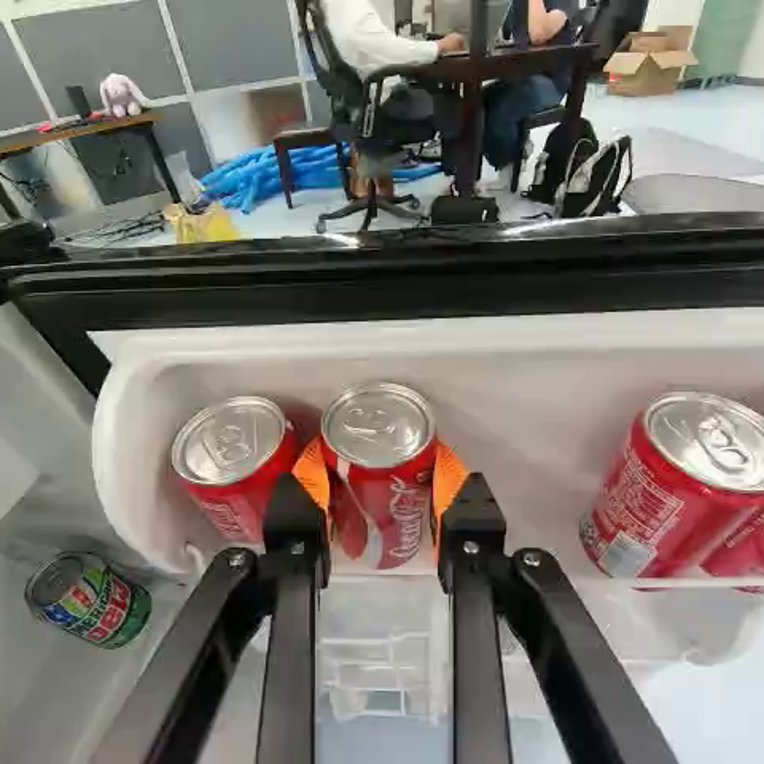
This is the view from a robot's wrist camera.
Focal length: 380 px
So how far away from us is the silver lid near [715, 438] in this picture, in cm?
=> Its depth is about 15.9 cm.
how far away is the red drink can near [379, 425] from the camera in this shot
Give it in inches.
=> Approximately 6.8 in.
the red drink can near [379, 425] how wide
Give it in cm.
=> About 4.3 cm.
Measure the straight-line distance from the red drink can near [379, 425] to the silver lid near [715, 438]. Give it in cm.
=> Estimated: 14.3 cm.
